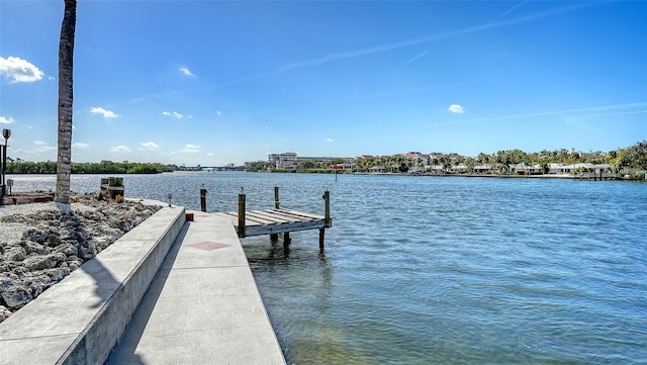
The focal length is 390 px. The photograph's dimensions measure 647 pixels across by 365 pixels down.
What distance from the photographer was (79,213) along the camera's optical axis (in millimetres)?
9789

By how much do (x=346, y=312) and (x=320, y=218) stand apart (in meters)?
7.00

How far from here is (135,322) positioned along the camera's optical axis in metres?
4.80

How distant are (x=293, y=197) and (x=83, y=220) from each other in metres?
38.6

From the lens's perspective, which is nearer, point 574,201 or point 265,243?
point 265,243

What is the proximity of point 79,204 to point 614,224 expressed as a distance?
31.2 metres

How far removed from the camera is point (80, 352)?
306cm

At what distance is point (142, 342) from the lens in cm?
427

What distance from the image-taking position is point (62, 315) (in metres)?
3.58

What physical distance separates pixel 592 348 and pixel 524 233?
51.8 feet

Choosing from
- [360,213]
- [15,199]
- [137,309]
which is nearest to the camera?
[137,309]

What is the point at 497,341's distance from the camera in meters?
7.12

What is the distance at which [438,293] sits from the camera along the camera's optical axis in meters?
9.77

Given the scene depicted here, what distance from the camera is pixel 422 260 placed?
542 inches

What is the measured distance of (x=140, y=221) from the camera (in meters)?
10.0

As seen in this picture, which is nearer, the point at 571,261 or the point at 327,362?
the point at 327,362

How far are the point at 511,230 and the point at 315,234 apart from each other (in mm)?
11899

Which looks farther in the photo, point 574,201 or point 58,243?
point 574,201

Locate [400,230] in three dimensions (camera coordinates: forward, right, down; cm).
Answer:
(2159, 430, 264)

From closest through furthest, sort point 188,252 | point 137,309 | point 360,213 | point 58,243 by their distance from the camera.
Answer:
1. point 137,309
2. point 58,243
3. point 188,252
4. point 360,213

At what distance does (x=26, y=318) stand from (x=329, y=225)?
1197 centimetres

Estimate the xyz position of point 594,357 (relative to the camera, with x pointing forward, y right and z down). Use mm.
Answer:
(6727, 4701, 3029)

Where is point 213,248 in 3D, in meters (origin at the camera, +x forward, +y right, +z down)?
(8.85, -2.50, 1.50)
